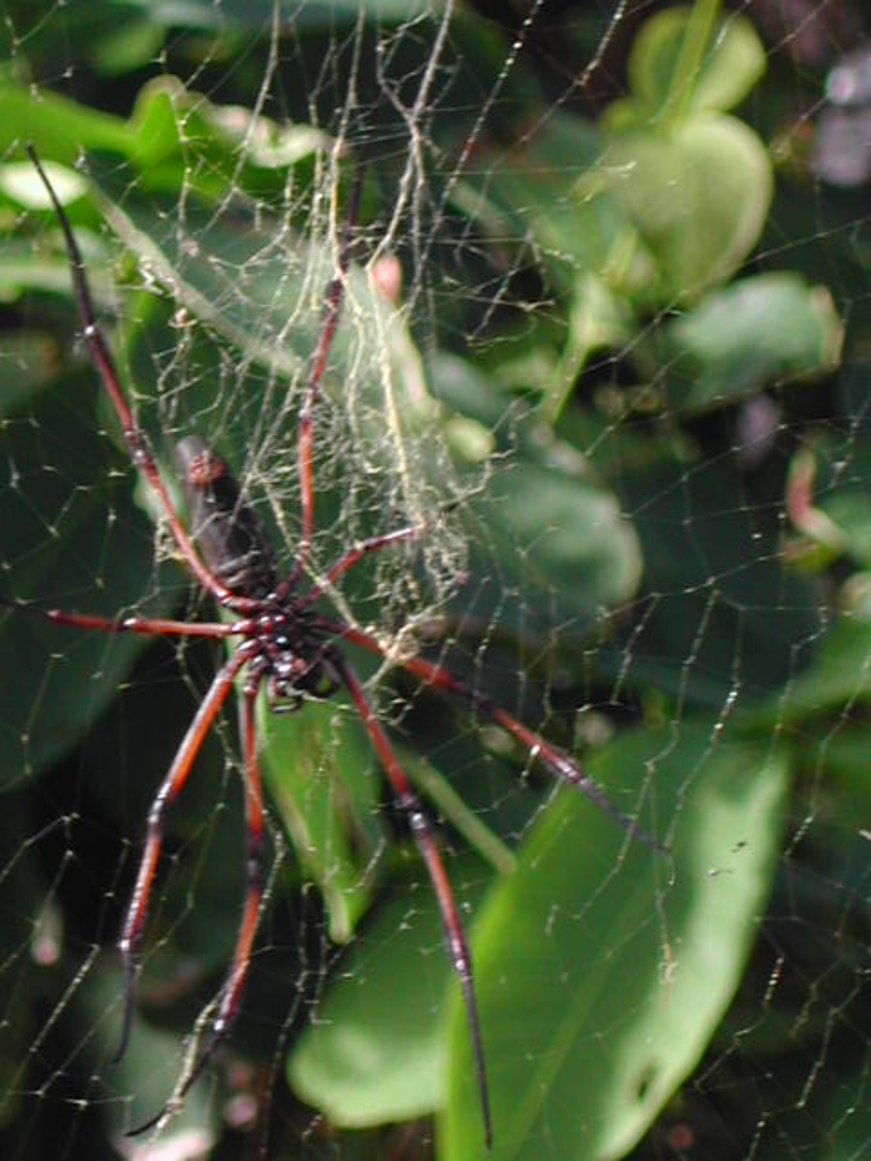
real length of the spider at pixel (276, 661) (centimeters)?
Answer:
14.2cm
